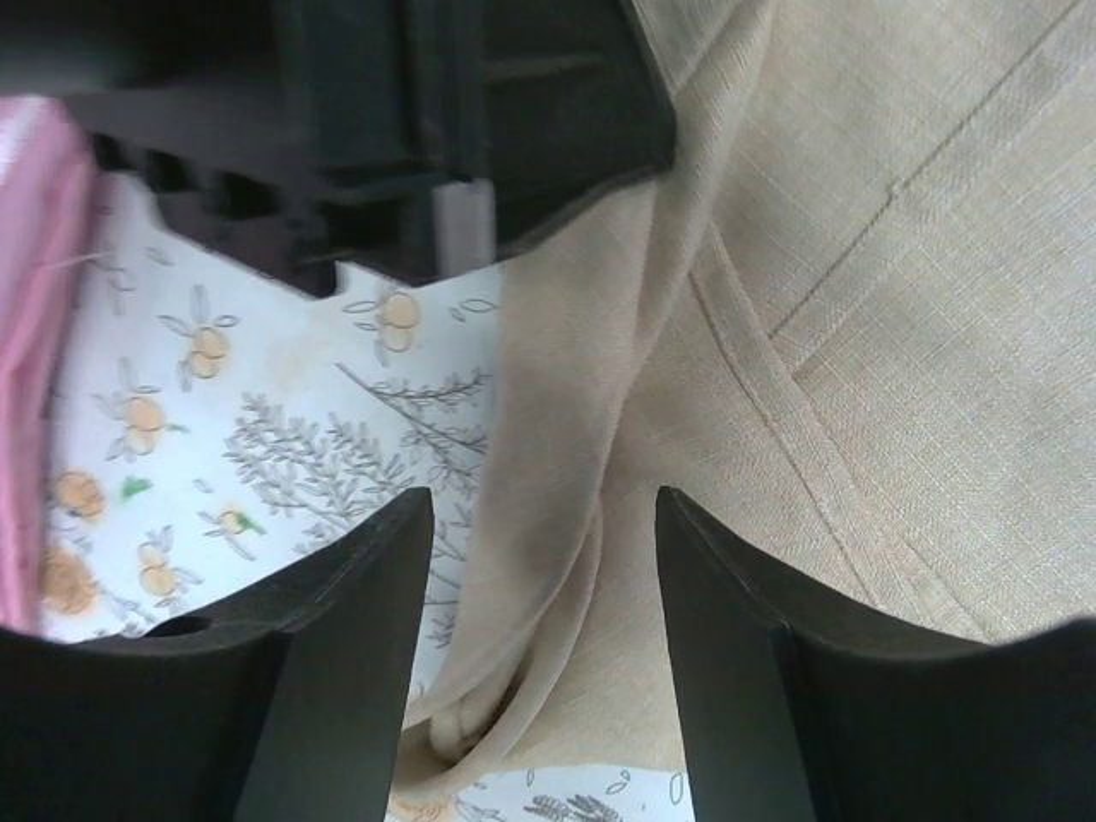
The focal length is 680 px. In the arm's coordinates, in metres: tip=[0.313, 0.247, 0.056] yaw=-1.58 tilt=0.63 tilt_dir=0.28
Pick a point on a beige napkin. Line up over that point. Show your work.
Beige napkin: at (827, 333)
Where the gripper would land: (572, 453)
Gap right in the image ≈ 0.063 m
Gap up in the image ≈ 0.035 m
Image right, in the arm's axes = (cos(yaw), sin(yaw)) = (cos(-1.58), sin(-1.58)) = (-0.009, -1.000)
Image up, in the arm's axes = (-sin(yaw), cos(yaw)) = (1.000, -0.009)
Move = gap right × image right + gap up × image up = 0.063 × (-0.009, -1.000) + 0.035 × (1.000, -0.009) = (0.034, -0.063) m
New position = tip + move = (0.313, 0.247) + (0.034, -0.063) = (0.347, 0.184) m
Length of the move = √(0.034² + (-0.063)²) = 0.072 m
Already lined up (within 0.02 m)? 0.072 ≥ 0.02, so no
